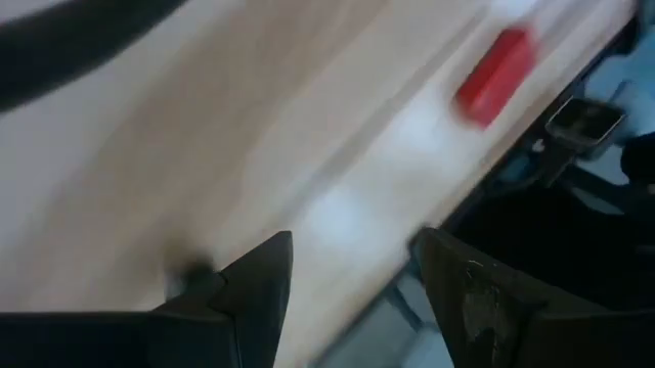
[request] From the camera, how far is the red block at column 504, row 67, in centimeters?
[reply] 21.4 cm
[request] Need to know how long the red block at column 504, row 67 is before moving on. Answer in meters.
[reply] 0.066 m
